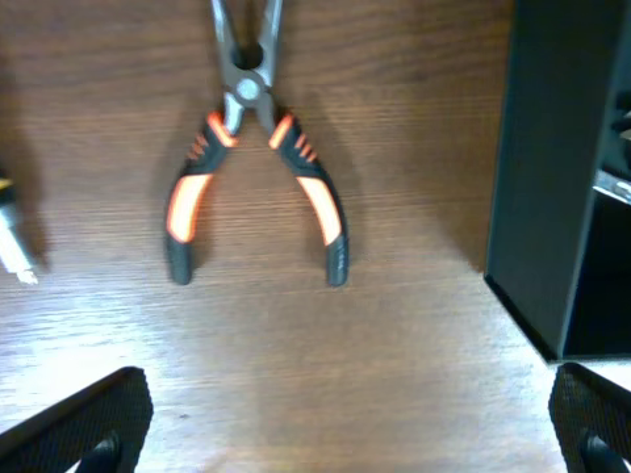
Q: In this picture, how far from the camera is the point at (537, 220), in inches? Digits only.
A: 6.8
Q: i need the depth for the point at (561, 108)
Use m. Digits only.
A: 0.153
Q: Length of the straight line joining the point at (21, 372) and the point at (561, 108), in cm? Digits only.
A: 32.6
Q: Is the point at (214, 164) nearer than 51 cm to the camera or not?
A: yes
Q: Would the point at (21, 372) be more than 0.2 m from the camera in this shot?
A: yes
